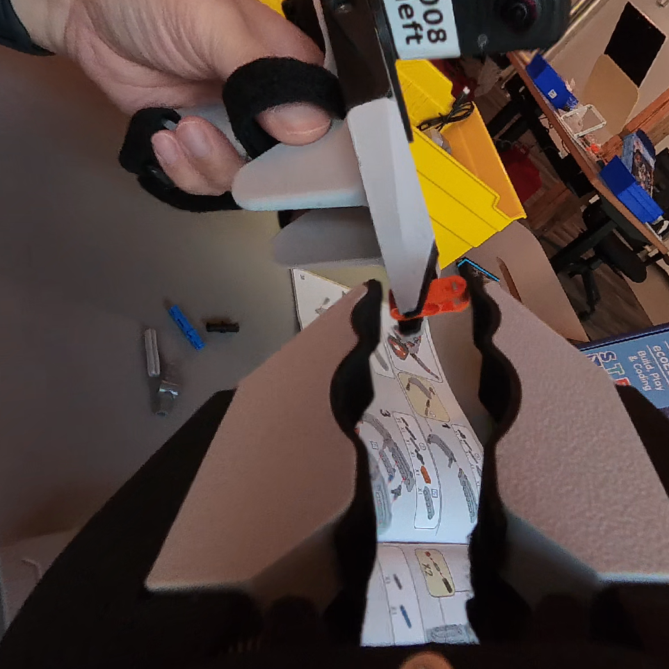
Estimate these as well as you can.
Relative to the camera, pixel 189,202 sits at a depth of 9.3 inches.
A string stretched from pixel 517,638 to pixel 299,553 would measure 9.3 inches.
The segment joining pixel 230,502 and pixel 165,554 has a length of 0.4 inches.
